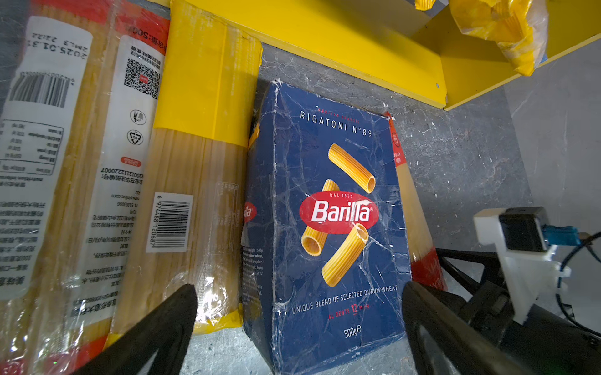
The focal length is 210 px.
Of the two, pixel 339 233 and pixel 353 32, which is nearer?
pixel 339 233

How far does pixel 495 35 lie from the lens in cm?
18.9

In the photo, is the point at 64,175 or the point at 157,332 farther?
the point at 64,175

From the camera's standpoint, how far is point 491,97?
0.552 m

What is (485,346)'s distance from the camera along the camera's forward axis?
0.198 ft

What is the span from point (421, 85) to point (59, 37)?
17.87 inches

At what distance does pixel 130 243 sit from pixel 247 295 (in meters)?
0.088

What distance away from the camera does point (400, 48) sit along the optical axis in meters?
0.371

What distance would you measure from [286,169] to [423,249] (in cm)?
21.7

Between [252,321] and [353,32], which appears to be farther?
[353,32]

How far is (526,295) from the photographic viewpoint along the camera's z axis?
184 mm

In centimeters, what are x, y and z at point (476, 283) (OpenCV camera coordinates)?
(23.4, 12.8, 27.8)

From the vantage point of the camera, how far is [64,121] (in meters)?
0.133

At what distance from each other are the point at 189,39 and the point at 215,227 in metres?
0.155

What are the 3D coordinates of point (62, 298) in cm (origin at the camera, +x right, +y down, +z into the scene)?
(-13.5, 6.3, 11.9)

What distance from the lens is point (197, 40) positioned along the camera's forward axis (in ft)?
0.618

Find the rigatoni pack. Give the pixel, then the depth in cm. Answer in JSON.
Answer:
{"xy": [332, 220], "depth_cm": 17.8}

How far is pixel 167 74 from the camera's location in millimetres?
171
